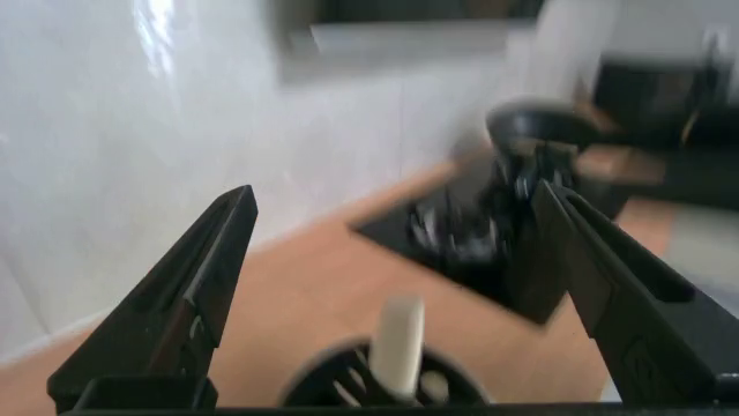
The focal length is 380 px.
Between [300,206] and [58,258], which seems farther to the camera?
[300,206]

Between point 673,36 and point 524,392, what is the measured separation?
1.438 m

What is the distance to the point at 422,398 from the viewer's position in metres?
0.262

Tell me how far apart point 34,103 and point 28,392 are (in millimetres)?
356

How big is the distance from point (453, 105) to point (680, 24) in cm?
92.3

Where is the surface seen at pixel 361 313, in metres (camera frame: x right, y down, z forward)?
(-0.015, 0.172, 0.623)

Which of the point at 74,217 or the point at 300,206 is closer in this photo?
the point at 74,217

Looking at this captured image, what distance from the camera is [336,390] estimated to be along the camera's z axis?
265mm

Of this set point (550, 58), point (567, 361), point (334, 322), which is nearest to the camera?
point (567, 361)

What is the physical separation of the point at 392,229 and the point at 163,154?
0.453m

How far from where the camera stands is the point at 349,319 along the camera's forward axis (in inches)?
24.24

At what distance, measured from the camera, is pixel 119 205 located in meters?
0.536

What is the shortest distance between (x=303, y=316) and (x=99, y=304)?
1.028 ft

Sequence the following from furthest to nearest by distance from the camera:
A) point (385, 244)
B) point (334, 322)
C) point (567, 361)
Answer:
1. point (385, 244)
2. point (334, 322)
3. point (567, 361)

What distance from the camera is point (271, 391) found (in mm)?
475

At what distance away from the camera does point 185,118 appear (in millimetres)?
563

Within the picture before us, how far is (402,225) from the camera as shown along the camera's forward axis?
0.818 m

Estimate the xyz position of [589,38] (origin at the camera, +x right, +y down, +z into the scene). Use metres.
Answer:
(0.796, -0.625, 1.349)

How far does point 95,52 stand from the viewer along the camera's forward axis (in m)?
0.453

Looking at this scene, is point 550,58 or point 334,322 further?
point 550,58

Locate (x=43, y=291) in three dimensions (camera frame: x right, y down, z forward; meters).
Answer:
(-0.454, 0.113, 0.504)

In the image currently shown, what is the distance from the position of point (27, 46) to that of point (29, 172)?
0.478 feet

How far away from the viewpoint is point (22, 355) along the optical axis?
0.508 m
